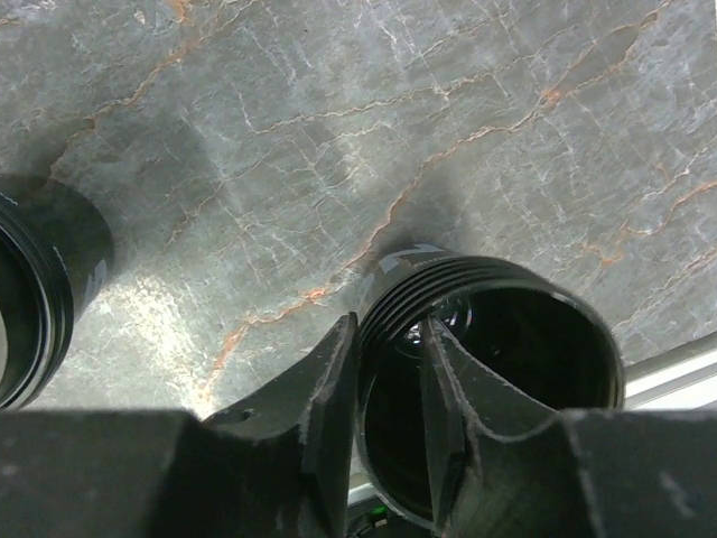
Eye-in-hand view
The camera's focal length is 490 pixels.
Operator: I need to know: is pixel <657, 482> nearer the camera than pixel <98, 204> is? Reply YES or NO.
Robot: YES.
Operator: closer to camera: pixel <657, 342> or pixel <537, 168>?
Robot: pixel <537, 168>
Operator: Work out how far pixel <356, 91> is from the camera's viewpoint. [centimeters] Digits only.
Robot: 23.7
